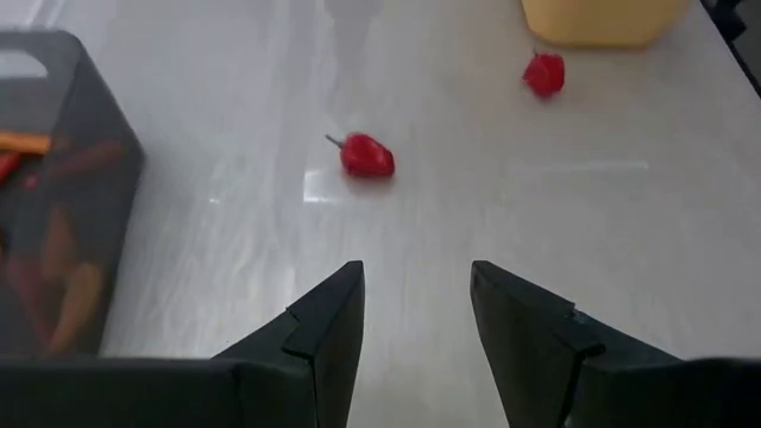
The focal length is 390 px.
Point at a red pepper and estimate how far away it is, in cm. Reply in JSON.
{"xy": [365, 156], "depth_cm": 25.5}
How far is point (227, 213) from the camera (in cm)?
25.5
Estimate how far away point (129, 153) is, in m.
0.251
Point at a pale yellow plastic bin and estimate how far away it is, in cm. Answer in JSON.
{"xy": [574, 23], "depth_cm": 31.4}
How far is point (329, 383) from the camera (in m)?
0.068
